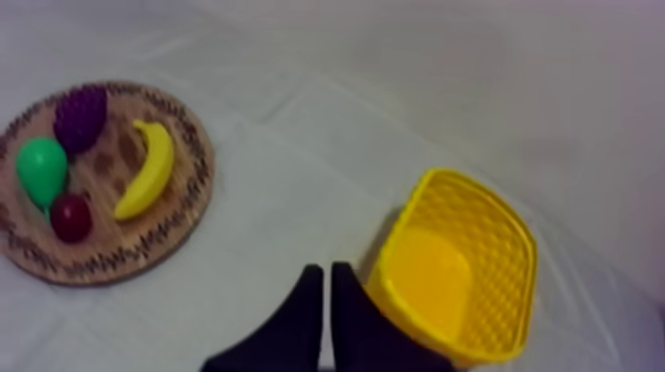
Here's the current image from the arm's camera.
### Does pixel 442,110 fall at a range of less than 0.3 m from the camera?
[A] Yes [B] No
[B]

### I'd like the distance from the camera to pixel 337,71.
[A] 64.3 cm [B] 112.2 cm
[A]

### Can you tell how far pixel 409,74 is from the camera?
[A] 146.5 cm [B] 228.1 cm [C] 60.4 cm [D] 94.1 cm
[C]

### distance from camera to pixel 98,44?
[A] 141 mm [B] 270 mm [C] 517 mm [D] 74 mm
[C]

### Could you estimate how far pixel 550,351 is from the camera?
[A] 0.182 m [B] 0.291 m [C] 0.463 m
[C]

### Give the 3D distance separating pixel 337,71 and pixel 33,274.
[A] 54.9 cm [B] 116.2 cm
[A]

